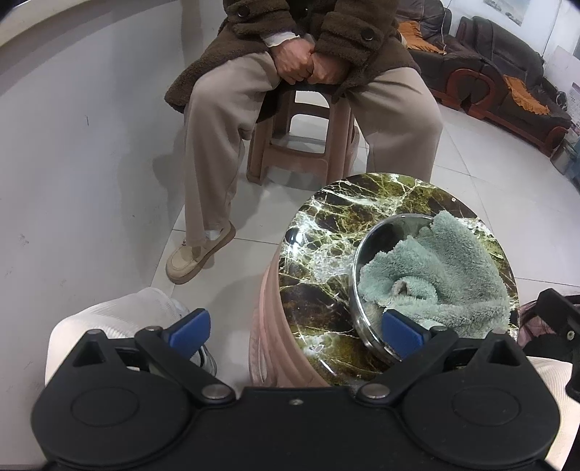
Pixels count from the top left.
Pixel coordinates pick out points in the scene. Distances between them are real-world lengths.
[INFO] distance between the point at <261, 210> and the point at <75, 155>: 63.8 centimeters
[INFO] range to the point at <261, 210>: 91.8 centimeters
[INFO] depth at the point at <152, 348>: 7.4 centimeters
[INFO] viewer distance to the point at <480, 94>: 140.3 centimeters
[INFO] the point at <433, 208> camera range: 31.1 centimeters
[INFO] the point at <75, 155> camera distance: 35.0 centimeters
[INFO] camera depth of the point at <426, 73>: 141.8 centimeters
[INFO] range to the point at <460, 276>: 18.9 centimeters
